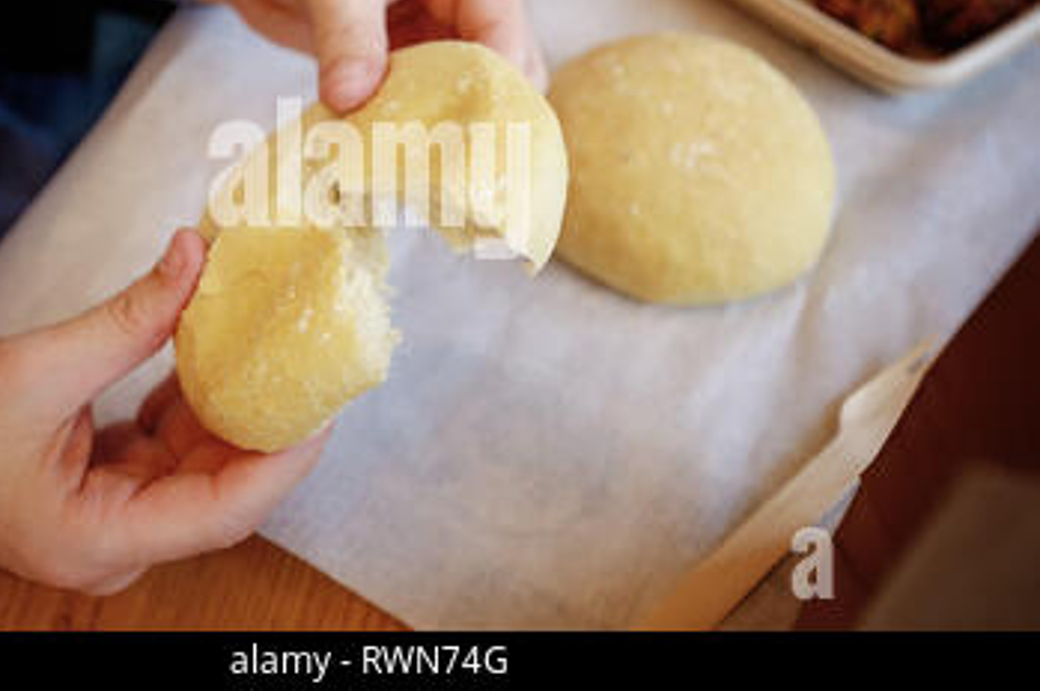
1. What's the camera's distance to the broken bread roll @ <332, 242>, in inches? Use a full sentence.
The distance between the lens and the broken bread roll @ <332, 242> is 12.1in.
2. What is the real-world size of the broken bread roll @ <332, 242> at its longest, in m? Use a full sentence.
The longest side of the broken bread roll @ <332, 242> is approximately 0.117m.
